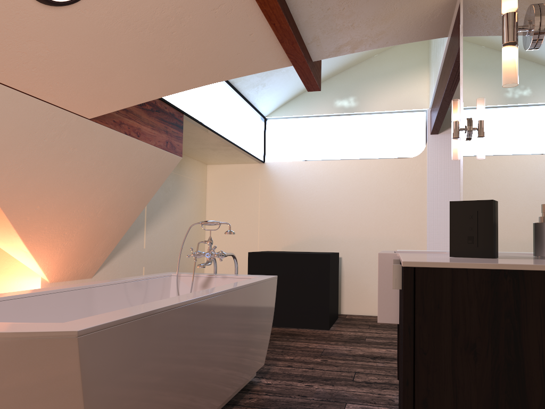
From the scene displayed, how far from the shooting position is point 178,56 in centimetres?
252

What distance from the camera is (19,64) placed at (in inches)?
79.3

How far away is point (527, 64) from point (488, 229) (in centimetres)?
54

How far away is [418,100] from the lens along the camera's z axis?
576 centimetres

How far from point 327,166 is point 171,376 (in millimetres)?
4562

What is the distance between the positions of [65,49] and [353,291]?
14.7 feet

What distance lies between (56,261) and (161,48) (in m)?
1.79

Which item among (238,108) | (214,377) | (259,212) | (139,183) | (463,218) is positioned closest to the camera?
(463,218)

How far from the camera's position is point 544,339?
0.92 meters

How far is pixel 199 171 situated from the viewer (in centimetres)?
612

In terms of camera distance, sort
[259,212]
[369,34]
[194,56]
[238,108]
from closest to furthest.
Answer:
[194,56] < [369,34] < [238,108] < [259,212]

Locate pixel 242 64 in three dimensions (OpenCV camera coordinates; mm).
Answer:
(-184, -974, 2886)

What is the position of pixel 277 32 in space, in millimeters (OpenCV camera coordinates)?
(25, -1061, 2628)

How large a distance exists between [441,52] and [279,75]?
1.82 meters

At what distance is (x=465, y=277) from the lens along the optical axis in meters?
0.96

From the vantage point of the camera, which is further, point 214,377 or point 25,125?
point 25,125

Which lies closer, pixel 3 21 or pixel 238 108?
pixel 3 21

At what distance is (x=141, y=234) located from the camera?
15.5ft

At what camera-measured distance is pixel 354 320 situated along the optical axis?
17.6 feet

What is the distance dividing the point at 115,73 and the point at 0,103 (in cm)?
55

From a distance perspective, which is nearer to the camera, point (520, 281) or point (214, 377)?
point (520, 281)

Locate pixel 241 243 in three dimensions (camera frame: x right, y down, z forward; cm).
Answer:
(-41, 26, 619)

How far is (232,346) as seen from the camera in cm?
236
